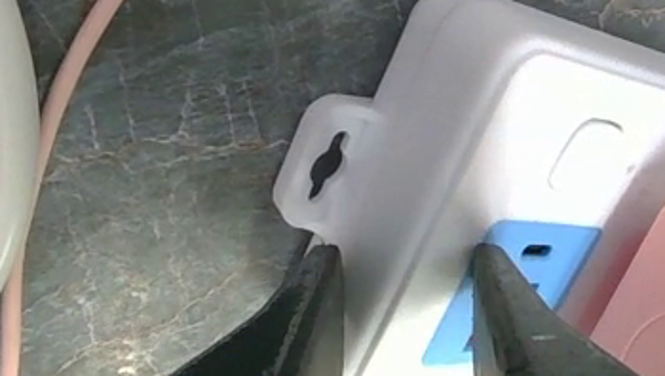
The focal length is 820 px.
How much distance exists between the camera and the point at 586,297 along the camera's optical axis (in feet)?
0.550

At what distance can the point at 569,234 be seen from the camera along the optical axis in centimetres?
15.3

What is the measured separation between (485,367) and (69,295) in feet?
0.250

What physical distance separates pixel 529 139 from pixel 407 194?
0.022 meters

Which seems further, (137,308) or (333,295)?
(137,308)

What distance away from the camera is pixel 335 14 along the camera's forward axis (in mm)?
142

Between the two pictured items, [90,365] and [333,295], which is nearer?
[333,295]

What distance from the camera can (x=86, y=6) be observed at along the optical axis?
0.122 metres

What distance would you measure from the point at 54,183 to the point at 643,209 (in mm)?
110

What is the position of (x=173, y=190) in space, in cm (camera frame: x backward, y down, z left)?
(-14.7, 0.0, 2.7)

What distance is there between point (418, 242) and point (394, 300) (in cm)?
1.2

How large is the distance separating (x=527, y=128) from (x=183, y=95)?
57mm

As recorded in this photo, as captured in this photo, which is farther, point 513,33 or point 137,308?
point 137,308

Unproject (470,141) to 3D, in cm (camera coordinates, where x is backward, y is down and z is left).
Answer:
(-13.0, -0.8, -2.2)

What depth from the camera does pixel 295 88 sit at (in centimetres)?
14.7

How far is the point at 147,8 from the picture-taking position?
0.126 meters

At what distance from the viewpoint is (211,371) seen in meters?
0.091

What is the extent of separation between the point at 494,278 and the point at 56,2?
74mm

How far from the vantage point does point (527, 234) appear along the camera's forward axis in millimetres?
148

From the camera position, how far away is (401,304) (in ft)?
0.468

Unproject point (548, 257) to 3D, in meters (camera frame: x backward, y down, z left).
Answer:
(-0.154, 0.013, -0.041)
